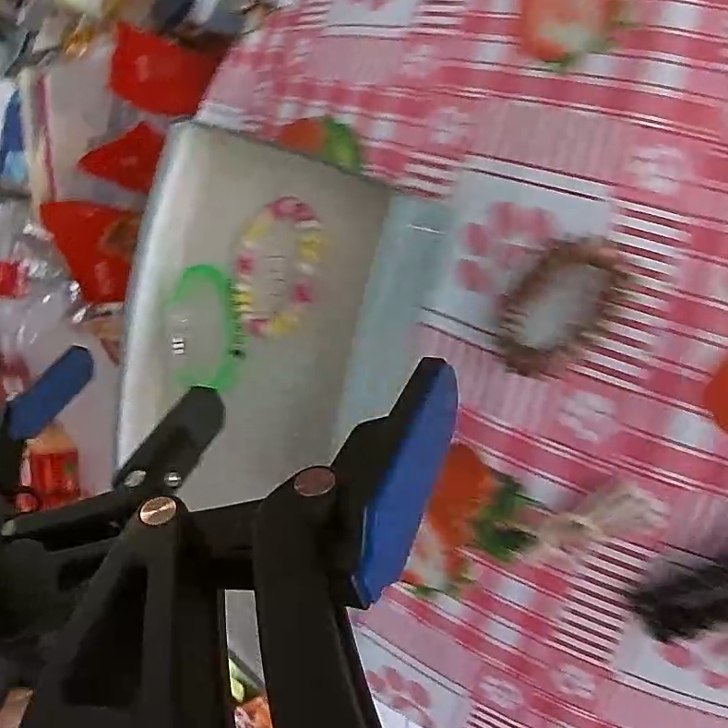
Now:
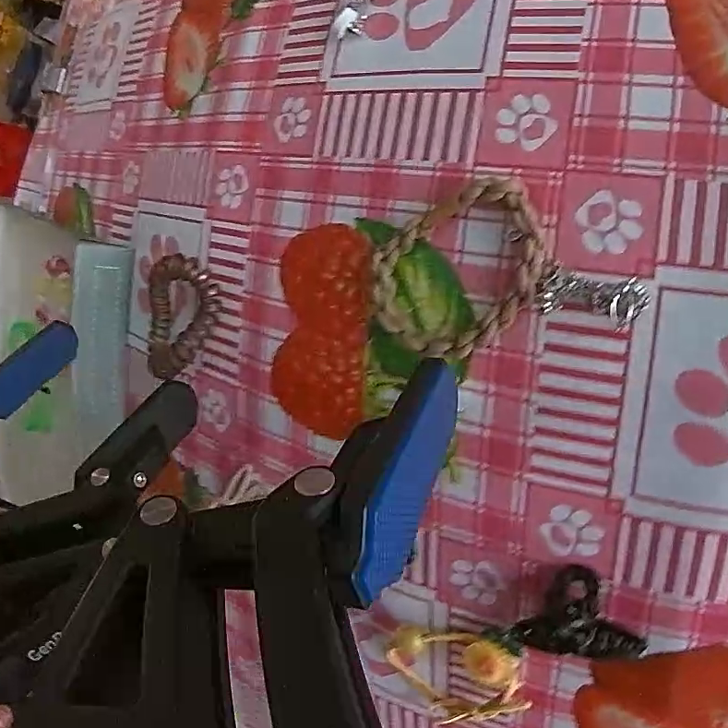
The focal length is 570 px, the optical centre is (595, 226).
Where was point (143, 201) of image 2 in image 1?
[477, 157]
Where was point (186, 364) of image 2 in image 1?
[555, 360]
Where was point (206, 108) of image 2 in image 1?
[606, 70]
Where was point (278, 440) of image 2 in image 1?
[693, 453]
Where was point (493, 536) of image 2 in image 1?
out of view
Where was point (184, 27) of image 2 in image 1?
out of view
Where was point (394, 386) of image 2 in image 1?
out of view
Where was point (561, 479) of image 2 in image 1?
out of view
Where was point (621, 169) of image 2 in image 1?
out of view
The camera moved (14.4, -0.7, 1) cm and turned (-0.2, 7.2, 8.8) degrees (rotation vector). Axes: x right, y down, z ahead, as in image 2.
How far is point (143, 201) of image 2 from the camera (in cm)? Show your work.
Match in image 1: (477, 157)
Lens distortion: too large to triangulate
Estimated depth: about 21.8 cm
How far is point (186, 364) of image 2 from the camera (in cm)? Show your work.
Match in image 1: (555, 360)
Lens distortion: too large to triangulate
Estimated depth: about 19.4 cm
